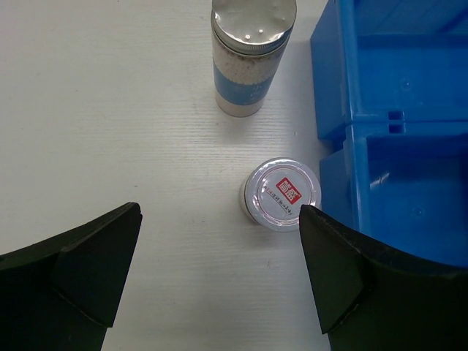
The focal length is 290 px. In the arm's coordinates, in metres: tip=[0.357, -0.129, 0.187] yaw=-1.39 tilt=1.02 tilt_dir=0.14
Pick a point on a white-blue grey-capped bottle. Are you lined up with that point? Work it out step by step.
White-blue grey-capped bottle: at (252, 29)
Going straight down, the gripper lands at: (215, 214)
Error right in the image ≈ 0.023 m
Error up in the image ≈ 0.119 m
Image right, in the arm's axes = (cos(yaw), sin(yaw)) = (cos(-1.39), sin(-1.39)) = (0.180, -0.984)
Image up, in the arm's axes = (-sin(yaw), cos(yaw)) = (0.984, 0.180)
Move = error right · image right + error up · image up = 0.023 · (0.180, -0.984) + 0.119 · (0.984, 0.180) = (0.121, -0.001) m
Goal = tip + move = (0.357, -0.129) + (0.121, -0.001) = (0.478, -0.130) m
Distance to move = √(0.121² + (-0.001)²) = 0.121 m
Lined up (within 0.02 m)? 0.121 ≥ 0.02, so no
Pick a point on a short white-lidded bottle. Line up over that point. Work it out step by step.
Short white-lidded bottle: at (281, 186)
Going straight down, the gripper lands at: (215, 214)
Error right in the image ≈ 0.053 m
Error up in the image ≈ 0.022 m
Image right, in the arm's axes = (cos(yaw), sin(yaw)) = (cos(-1.39), sin(-1.39)) = (0.180, -0.984)
Image up, in the arm's axes = (-sin(yaw), cos(yaw)) = (0.984, 0.180)
Move = error right · image right + error up · image up = 0.053 · (0.180, -0.984) + 0.022 · (0.984, 0.180) = (0.031, -0.048) m
Goal = tip + move = (0.357, -0.129) + (0.031, -0.048) = (0.388, -0.177) m
Distance to move = √(0.031² + (-0.048)²) = 0.057 m
Lined up before moving (within 0.02 m)? 0.057 ≥ 0.02, so no
